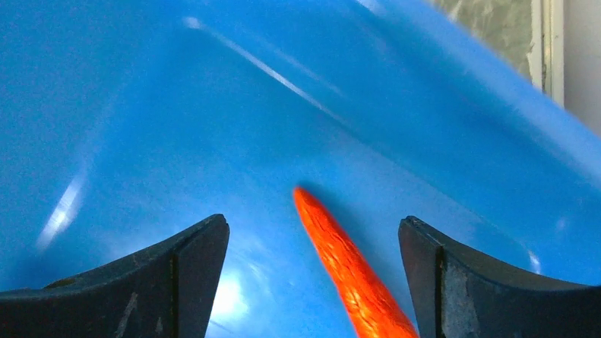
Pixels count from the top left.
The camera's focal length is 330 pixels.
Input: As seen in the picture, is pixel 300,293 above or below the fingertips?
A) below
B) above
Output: A
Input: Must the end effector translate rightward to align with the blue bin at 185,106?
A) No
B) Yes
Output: A
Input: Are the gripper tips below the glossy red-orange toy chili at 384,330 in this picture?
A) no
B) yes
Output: A
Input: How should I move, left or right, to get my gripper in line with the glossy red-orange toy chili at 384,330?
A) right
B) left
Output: A
